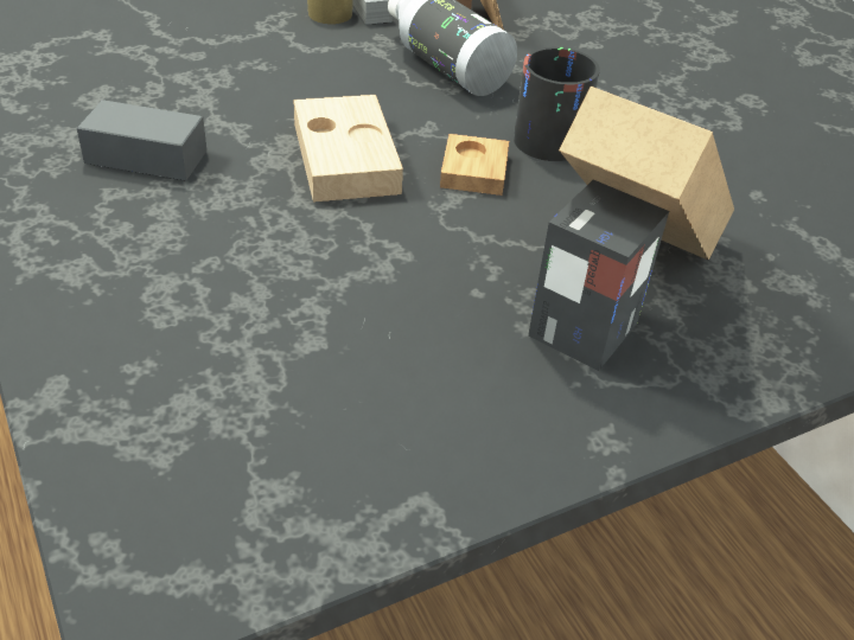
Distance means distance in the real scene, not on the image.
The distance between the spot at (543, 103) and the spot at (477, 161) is 8.1 centimeters.
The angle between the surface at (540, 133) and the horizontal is 90°.
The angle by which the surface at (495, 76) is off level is 90°.
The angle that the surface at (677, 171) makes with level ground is 45°.
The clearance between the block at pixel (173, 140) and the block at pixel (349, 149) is 8.6 centimeters.
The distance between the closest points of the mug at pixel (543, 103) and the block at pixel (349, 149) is 12.6 centimeters.
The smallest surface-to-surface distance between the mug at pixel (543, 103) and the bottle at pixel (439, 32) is 6.5 centimeters.
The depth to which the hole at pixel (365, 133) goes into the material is 0.4 centimeters.
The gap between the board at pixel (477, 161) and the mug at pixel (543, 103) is 1.7 centimeters.
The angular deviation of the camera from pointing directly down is 47°.
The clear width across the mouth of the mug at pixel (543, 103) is 6.3 centimeters.
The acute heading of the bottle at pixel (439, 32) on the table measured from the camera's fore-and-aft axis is 40°.
